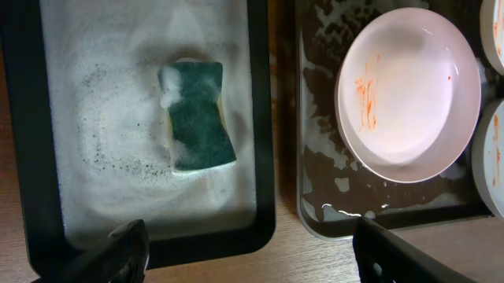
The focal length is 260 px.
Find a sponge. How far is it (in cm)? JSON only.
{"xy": [200, 145], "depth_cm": 21.3}
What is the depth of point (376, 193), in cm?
29.5
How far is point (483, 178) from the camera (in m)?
0.304
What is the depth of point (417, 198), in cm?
30.8
